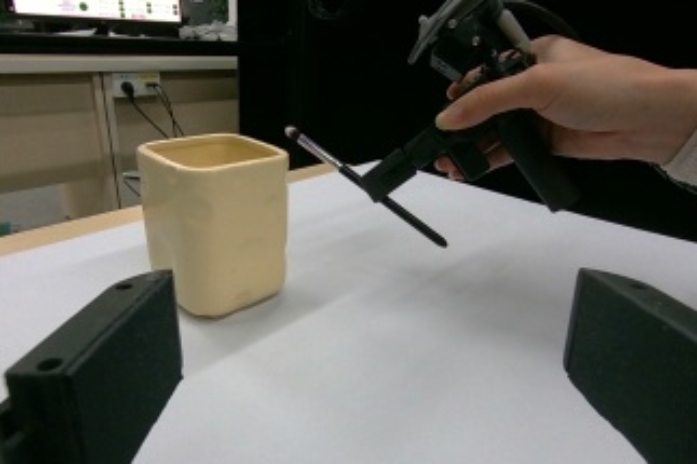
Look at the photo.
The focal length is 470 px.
Would you mind estimating how wide the cup is? I need it in metres. Return JSON. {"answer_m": 0.097}
Estimate the actual length of the cup. I need it in metres. Return JSON. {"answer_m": 0.137}
Compare the cup with the brush: which one is closer to the camera? Return JSON. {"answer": "cup"}
